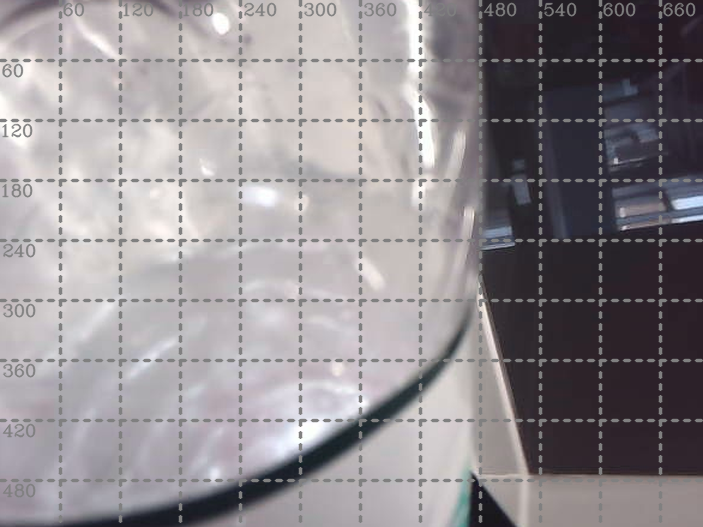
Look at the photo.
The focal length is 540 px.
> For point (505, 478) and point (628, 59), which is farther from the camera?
point (505, 478)
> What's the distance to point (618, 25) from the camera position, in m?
0.411
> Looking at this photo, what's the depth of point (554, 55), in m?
0.431
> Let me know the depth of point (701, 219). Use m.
0.451
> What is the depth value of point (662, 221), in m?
0.460
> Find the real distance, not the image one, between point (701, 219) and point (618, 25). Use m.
0.171
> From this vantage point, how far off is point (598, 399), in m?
0.551
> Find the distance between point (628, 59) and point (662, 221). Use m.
0.137
